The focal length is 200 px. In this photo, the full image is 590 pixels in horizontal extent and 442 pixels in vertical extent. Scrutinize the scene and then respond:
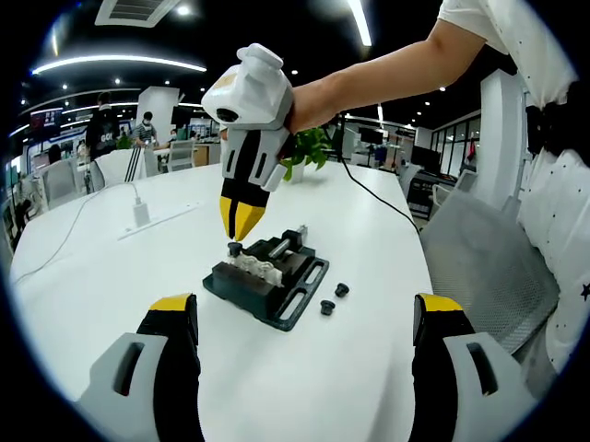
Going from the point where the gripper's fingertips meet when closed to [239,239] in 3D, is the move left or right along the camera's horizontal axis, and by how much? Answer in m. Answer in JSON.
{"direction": "left", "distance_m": 0.074}

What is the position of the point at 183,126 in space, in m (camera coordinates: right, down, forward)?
(-2.478, -1.846, 3.243)

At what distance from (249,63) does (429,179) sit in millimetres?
2974

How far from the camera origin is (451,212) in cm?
36.6

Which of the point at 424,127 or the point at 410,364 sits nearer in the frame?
the point at 410,364

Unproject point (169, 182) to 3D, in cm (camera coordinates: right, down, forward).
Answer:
(-60.7, -14.5, 73.3)

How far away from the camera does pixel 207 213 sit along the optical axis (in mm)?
471

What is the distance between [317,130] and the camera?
0.782 meters

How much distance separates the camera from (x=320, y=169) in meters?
1.352

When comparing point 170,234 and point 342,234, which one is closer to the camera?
point 170,234

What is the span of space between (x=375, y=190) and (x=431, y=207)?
2286 millimetres

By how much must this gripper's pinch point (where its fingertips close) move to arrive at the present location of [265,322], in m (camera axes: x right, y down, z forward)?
(-0.046, 0.065, 0.080)

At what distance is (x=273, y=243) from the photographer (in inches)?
12.59

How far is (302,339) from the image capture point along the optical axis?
0.182 metres

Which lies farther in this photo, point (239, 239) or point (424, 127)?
point (424, 127)

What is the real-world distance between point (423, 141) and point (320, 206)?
694.7 centimetres

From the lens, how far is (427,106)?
171.51 inches

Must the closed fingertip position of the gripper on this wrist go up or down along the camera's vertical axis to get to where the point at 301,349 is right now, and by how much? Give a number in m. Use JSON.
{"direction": "down", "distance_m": 0.083}

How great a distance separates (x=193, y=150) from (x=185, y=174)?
7.785ft

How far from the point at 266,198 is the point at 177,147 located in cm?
319.5

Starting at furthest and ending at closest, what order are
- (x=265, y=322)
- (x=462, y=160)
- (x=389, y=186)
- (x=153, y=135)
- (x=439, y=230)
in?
1. (x=462, y=160)
2. (x=153, y=135)
3. (x=389, y=186)
4. (x=439, y=230)
5. (x=265, y=322)

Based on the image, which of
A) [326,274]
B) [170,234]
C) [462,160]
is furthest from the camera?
[462,160]

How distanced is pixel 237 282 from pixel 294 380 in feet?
0.402

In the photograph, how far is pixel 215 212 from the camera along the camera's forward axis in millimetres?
481

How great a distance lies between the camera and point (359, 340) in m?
0.182

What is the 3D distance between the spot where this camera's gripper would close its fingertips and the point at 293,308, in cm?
12.5

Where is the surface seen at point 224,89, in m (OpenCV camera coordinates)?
(-0.066, -0.105, 0.131)
